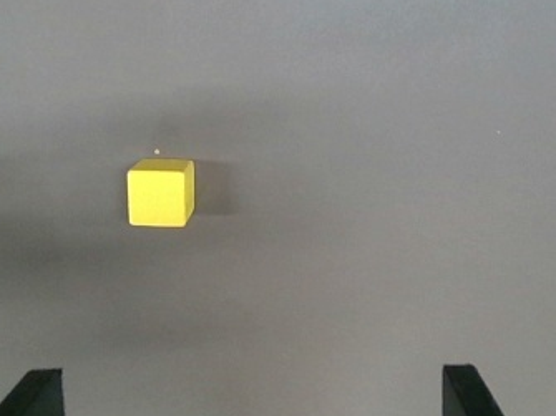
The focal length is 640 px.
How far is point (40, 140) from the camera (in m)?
0.59
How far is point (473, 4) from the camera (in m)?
0.56
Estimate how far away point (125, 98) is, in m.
0.58
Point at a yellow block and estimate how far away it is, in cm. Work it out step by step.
Location: (161, 184)
Endpoints: (160, 159), (160, 226)
Apparent span = 226 - 159 = 67 px
Actual span ~ 5.7 cm
Distance from the camera = focal length * actual span / apparent span = 640 * 5.7 / 67 = 54.4 cm
